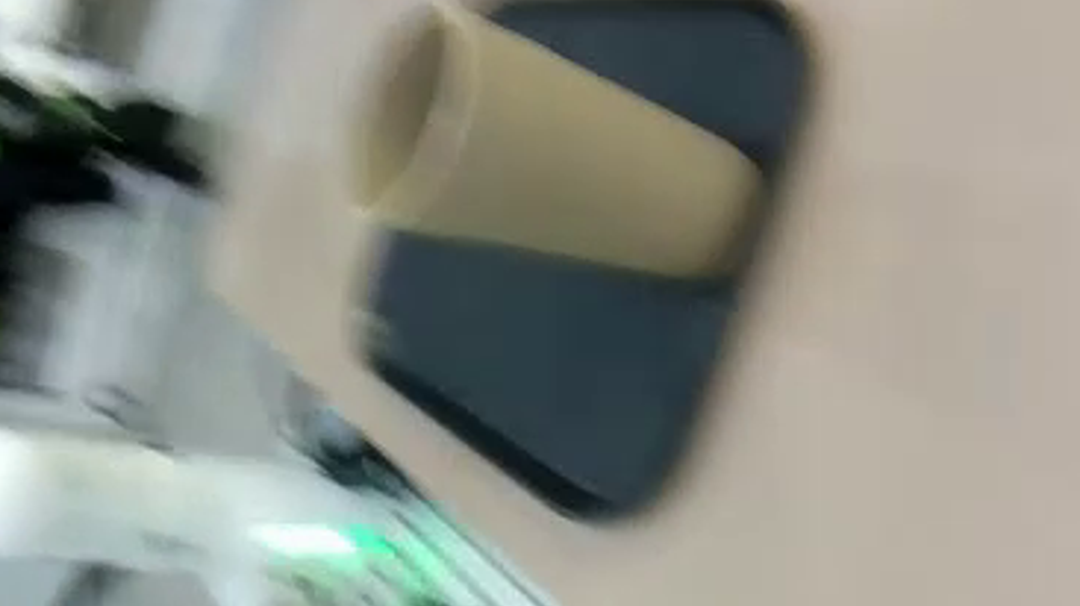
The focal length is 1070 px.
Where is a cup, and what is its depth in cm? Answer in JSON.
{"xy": [487, 139], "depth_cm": 35.9}
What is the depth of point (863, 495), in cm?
39.0
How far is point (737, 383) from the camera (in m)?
0.449
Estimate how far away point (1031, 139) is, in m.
0.347
